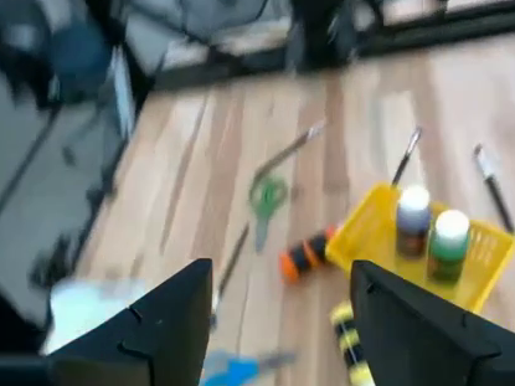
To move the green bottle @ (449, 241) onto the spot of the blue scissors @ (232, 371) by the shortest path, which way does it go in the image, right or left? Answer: left
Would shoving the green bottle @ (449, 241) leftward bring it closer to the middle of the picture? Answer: yes
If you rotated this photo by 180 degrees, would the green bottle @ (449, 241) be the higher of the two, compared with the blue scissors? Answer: no
